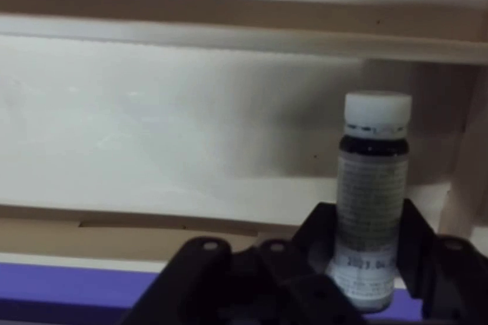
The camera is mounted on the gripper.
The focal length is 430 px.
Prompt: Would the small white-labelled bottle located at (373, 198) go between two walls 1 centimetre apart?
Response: No

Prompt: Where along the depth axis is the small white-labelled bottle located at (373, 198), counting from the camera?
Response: 14.6 centimetres

